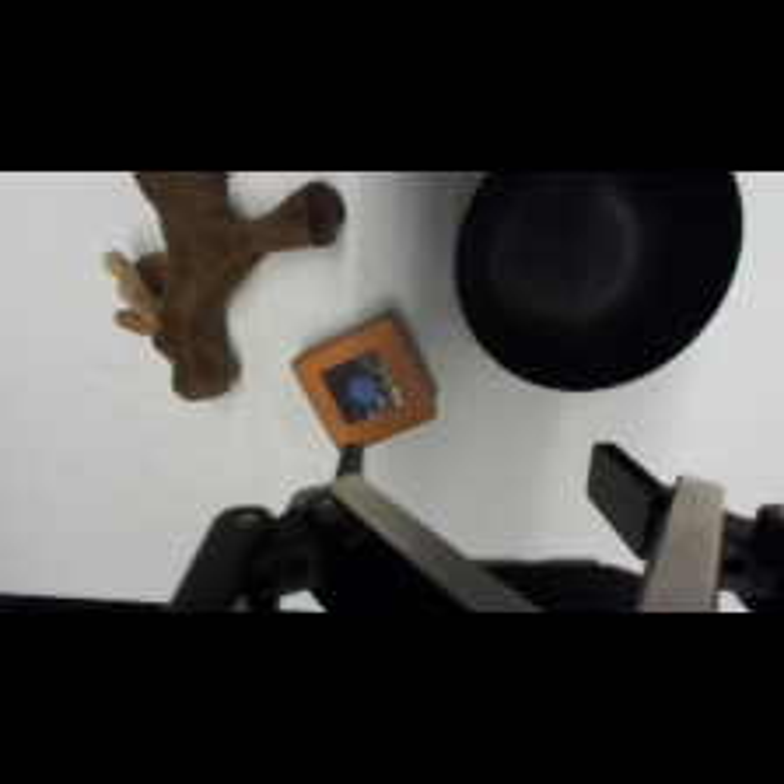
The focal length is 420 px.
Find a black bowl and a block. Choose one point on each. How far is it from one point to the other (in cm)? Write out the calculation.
Black bowl: pixel (600, 271), depth: about 33.4 cm
Block: pixel (362, 386), depth: about 33.9 cm
Difference in the image plane: about 20.9 cm
Depth difference = 33.9 - 33.4 = 0.5 cm
Total distance = sqrt(difference in the image plane^2 + depth difference^2) = sqrt(20.9^2 + 0.5^2) = 20.9 cm
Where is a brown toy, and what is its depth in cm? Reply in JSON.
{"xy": [208, 271], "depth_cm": 30.1}
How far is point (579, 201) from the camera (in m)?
0.319
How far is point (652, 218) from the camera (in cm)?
31.5
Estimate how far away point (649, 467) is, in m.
0.386
